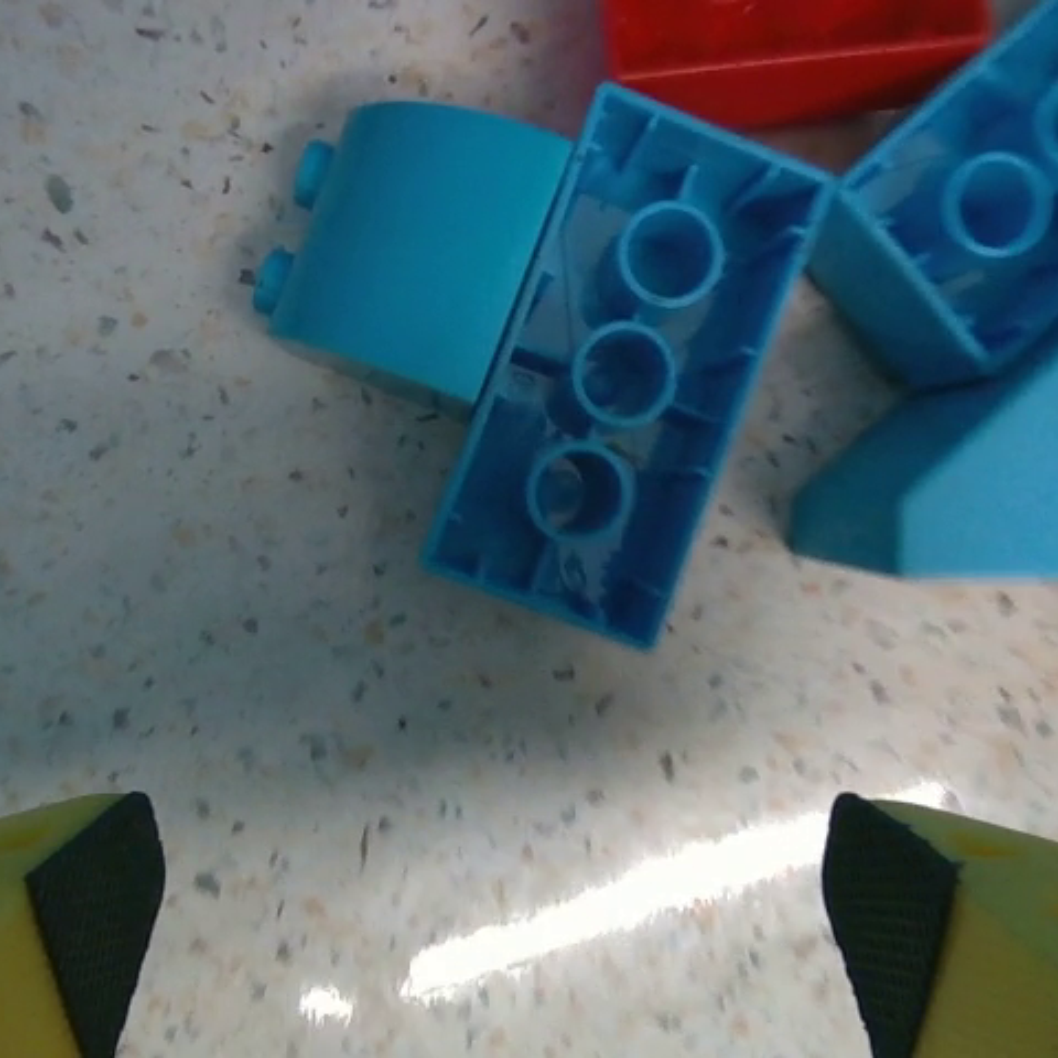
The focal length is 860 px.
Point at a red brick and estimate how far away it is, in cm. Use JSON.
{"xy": [790, 45], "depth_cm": 10.8}
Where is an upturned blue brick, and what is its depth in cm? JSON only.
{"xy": [624, 364], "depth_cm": 11.5}
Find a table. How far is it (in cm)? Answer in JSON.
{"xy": [106, 576], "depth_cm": 12.8}
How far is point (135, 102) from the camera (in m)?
0.124
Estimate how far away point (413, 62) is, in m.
0.125
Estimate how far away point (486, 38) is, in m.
0.125
